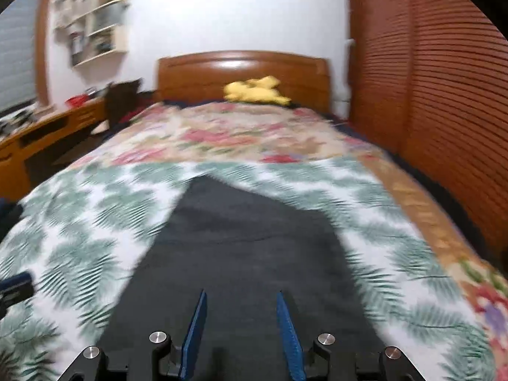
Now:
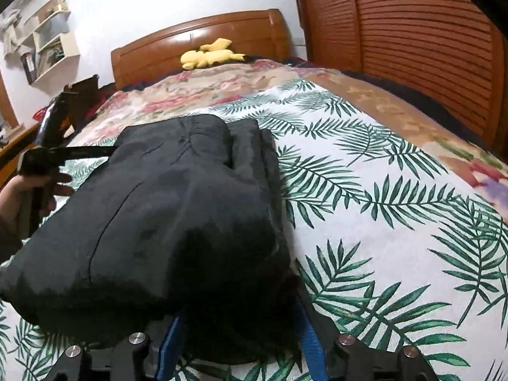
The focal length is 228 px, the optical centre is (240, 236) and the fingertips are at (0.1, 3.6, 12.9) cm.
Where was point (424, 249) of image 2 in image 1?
[434, 362]
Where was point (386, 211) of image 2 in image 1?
[415, 330]
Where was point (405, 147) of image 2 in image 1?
[436, 269]
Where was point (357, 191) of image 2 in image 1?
[399, 309]
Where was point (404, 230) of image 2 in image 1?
[424, 347]
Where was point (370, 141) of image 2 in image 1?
[411, 258]
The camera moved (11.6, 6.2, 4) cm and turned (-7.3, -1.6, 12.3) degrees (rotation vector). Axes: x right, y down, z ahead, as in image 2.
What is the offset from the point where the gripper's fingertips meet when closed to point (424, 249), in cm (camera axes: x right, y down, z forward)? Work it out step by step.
Same point in image 1: (434, 362)
Lens distortion: too large to triangulate
Depth ≈ 12.2 cm
Right of the camera ≈ 13.0 cm
Down from the camera ≈ 0.9 cm
From the fingertips = (right, down, depth) − fingertips = (13.0, 0.9, 12.2) − (0.1, 3.6, 12.9) = (12.9, -2.7, -0.7) cm
Between the fingers? no
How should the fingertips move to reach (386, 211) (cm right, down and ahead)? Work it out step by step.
Same point in image 1: (415, 330)
Lens distortion: too large to triangulate
Depth ≈ 16.2 cm
Right of the camera ≈ 12.3 cm
Down from the camera ≈ -2.1 cm
From the fingertips = (right, down, depth) − fingertips = (12.3, -2.1, 16.2) − (0.1, 3.6, 12.9) = (12.2, -5.7, 3.3) cm
Between the fingers? no
